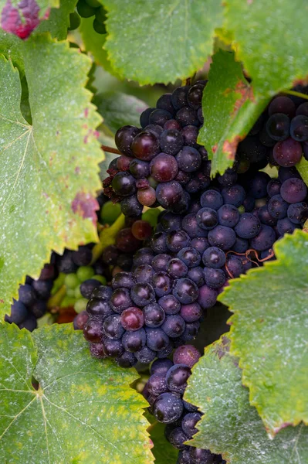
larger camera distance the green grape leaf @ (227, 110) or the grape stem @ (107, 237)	The grape stem.
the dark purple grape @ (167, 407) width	14 mm.
